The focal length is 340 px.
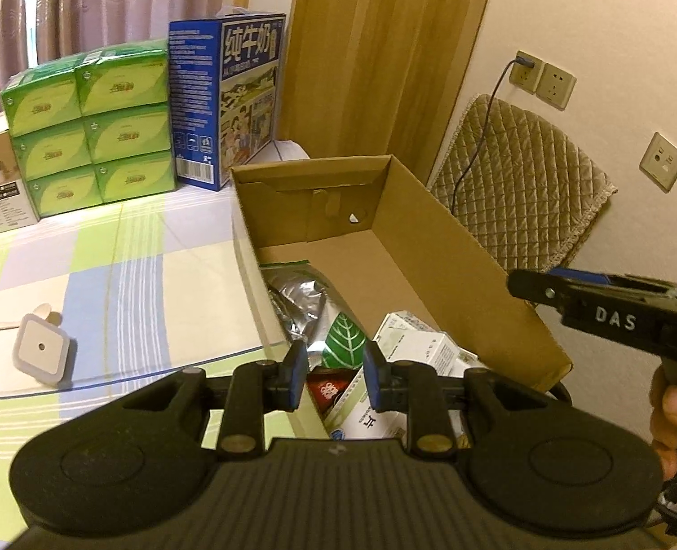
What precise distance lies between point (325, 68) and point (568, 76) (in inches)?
20.87

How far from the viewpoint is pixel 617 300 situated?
106mm

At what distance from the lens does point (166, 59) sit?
13.07 inches

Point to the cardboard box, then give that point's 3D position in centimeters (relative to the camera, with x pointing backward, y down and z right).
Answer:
(456,268), at (-35.3, -0.7, 13.0)

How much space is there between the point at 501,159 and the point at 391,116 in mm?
285

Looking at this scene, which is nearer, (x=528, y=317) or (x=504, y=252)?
(x=528, y=317)

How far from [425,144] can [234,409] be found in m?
0.937

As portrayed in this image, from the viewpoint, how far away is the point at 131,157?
1.366 feet

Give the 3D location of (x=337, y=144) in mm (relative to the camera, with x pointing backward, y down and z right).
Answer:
(-742, -304, -2)

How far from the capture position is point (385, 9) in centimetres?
52.8

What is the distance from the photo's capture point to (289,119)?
0.640 m

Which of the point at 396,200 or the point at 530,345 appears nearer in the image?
the point at 530,345

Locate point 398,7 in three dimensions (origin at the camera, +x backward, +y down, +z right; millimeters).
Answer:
(-535, -564, 127)

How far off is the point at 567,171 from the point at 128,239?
2.594 feet

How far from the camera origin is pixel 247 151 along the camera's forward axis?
0.570 meters

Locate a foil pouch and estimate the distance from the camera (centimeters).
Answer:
(308, 305), 33.5 centimeters

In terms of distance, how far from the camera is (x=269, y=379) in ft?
0.337

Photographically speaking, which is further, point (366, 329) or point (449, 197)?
point (449, 197)

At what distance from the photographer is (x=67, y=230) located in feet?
1.297
